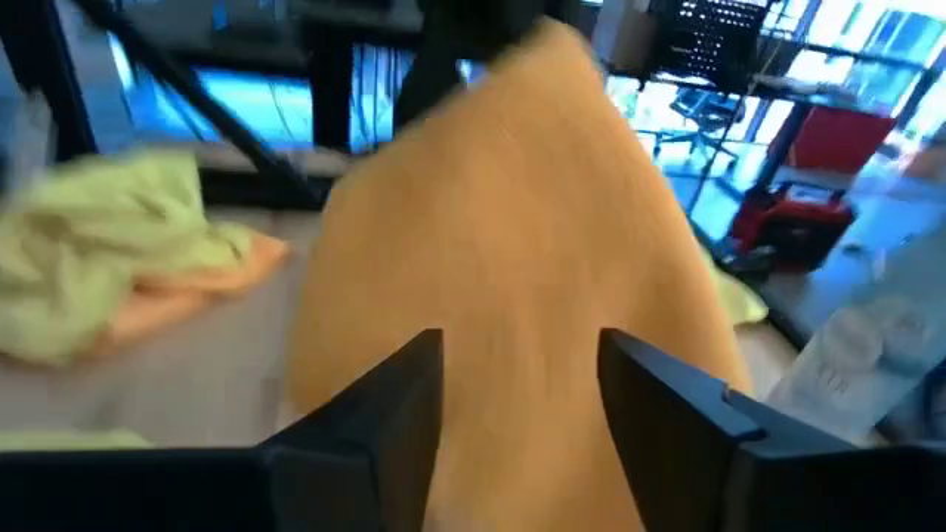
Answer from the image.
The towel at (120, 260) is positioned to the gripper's left.
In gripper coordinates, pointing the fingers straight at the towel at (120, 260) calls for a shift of 29 cm left and 7 cm down.
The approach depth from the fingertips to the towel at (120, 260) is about 25 cm.
